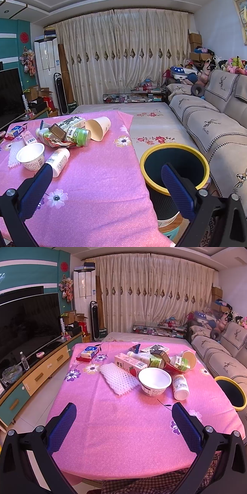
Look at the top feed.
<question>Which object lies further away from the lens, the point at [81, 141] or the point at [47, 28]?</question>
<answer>The point at [47, 28].</answer>
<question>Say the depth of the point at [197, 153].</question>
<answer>0.41 m.</answer>
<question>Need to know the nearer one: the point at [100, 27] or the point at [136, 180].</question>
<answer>The point at [136, 180].</answer>
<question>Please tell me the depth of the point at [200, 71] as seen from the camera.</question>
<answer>2.03 m.</answer>
